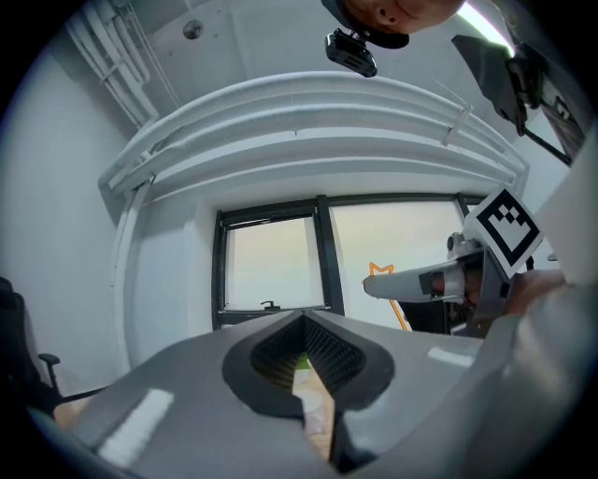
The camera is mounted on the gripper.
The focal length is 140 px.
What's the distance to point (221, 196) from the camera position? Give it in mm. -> approx. 943 mm
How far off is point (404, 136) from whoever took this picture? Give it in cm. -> approx. 72.6 cm
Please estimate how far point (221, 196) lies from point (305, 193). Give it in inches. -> approx. 24.5 in
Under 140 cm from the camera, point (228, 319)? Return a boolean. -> true
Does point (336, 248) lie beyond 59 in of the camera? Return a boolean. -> false
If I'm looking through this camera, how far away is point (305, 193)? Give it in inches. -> approx. 40.4 in
